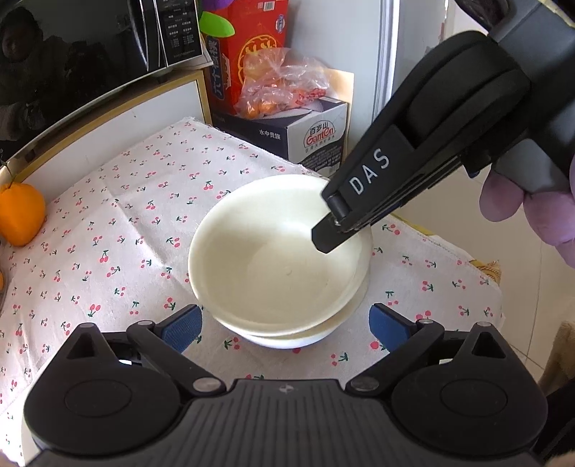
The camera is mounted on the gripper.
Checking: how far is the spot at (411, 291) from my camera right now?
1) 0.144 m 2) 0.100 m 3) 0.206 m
3
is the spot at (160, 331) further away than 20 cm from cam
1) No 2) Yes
1
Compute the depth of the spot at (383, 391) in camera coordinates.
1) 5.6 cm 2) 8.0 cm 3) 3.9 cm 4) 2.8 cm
1
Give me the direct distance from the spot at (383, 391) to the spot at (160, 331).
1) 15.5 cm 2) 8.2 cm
2
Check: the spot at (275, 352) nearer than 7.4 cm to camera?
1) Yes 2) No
2
